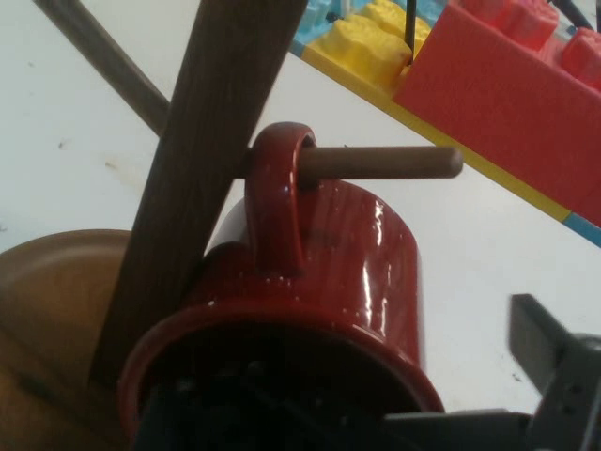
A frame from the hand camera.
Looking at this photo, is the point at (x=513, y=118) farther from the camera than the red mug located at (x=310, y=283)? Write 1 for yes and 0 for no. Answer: 1
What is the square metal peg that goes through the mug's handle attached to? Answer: The peg is actually round and wooden, and it is attached to a dark wooden post.
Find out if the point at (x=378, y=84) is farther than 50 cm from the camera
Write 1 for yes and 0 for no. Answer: 1
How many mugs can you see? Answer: One mug.
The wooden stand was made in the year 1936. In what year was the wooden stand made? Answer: The wooden stand was made in 1936.
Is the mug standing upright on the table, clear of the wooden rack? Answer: No, the mug is hanging by its handle from a wooden peg.
